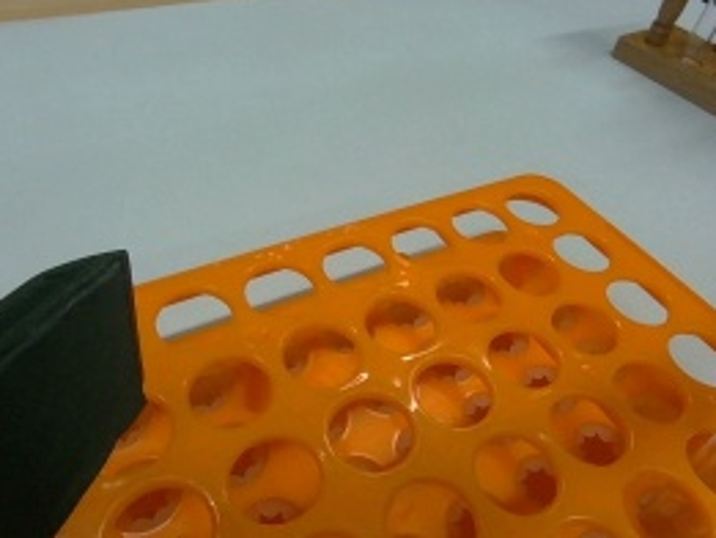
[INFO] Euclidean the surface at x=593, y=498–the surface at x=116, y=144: 23.8 centimetres
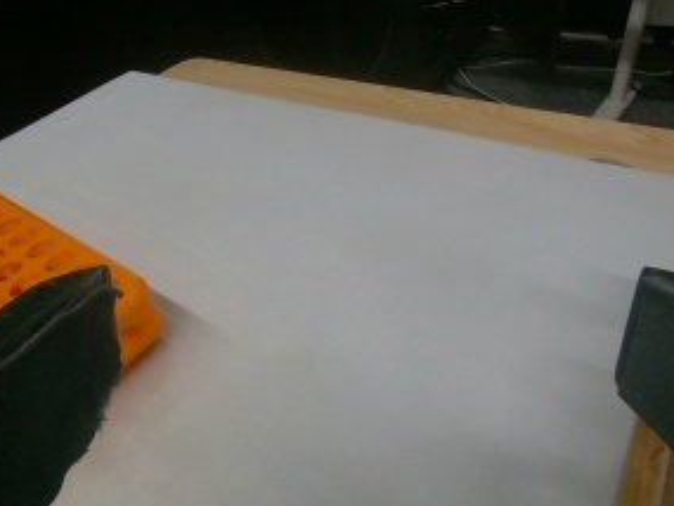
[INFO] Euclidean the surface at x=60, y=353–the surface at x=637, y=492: 20.7 centimetres
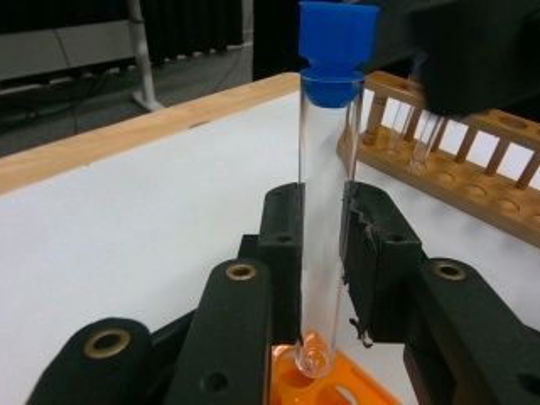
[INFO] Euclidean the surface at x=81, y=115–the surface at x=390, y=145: 170.8 centimetres
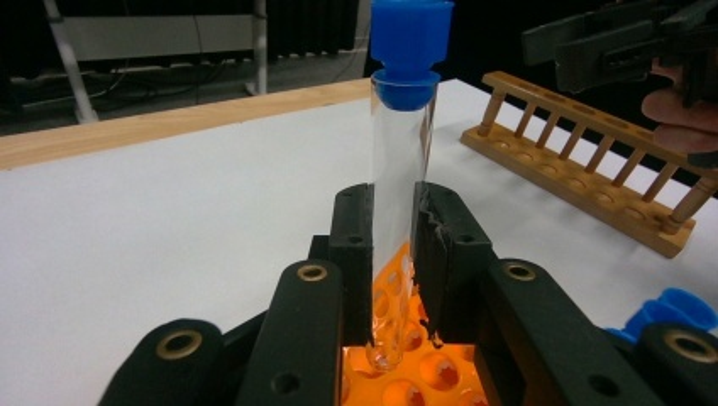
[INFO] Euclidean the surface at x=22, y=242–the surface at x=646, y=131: 50.5 centimetres
